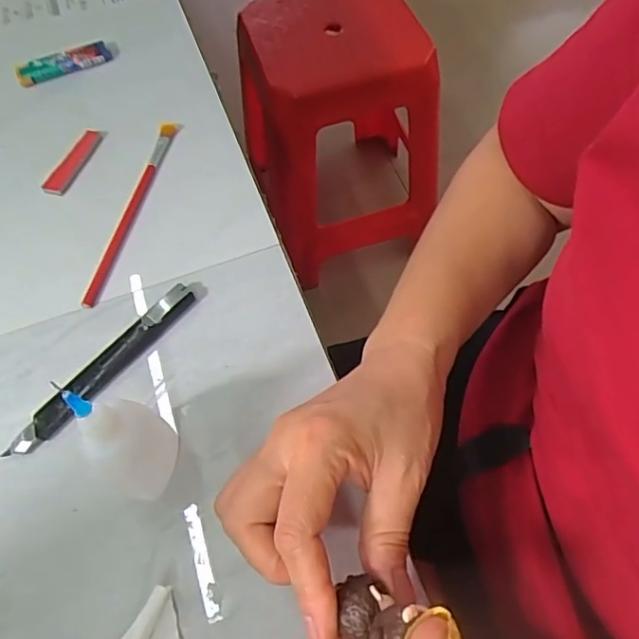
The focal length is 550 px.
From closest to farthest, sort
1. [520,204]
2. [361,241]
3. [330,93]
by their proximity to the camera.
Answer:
[520,204] < [330,93] < [361,241]

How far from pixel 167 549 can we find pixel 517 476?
19.4 centimetres

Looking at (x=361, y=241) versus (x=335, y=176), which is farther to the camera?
(x=335, y=176)

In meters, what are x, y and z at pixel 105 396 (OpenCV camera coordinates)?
(-0.127, 0.046, 0.328)

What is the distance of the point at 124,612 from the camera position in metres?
0.278

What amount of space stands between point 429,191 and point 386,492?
40.10 inches

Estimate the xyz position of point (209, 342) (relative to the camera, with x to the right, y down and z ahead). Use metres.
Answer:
(-0.068, 0.014, 0.346)

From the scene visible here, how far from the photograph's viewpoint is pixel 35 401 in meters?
0.332

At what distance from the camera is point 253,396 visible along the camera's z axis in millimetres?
329

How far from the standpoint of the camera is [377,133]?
58.84 inches

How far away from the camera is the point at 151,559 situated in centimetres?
29.0

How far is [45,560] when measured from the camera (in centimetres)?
29.2

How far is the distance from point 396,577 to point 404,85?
2.841 ft

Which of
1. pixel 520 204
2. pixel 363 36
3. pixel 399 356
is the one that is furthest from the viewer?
pixel 363 36

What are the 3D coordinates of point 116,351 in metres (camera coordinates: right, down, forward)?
(-0.124, 0.019, 0.338)

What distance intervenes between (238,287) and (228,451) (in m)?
0.109

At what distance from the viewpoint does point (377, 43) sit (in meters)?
1.020

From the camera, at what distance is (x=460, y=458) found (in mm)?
345

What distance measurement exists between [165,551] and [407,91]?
2.815ft

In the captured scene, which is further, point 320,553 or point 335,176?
point 335,176

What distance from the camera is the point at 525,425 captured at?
0.326m

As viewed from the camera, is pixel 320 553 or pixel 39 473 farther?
pixel 39 473

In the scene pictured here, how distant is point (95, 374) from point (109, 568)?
10.8 centimetres
